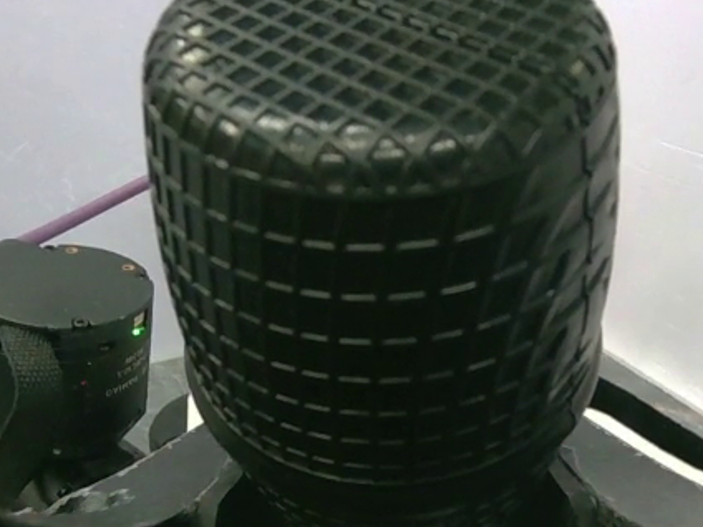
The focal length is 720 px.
**How much distance separates the camera from pixel x=506, y=131? Report lengths in inches. Leave out the unit.**
2

**Pixel x=246, y=446 — depth? Report lengths in inches. Leave out the unit.**
3

**Could you estimate how far pixel x=688, y=217 is from the camera? Report lengths in inches. Leave out the unit.**
28

**Estimate how far pixel x=688, y=217 lies from pixel x=489, y=370 in the physical scene. Report lengths in inches. Leave out the unit.**
29

**Which is farther away in this picture, pixel x=446, y=125 or pixel x=640, y=254?**
pixel x=640, y=254

**Pixel x=50, y=193 is how far from the camera? Report lengths in inches. Leave out the unit.**
27

**What's the depth to pixel x=489, y=370? Report lengths in inches. Leave out the unit.**
2

**How far is pixel x=640, y=254 from pixel x=446, y=125? Report lengths in inches. Leave out the unit.**
31

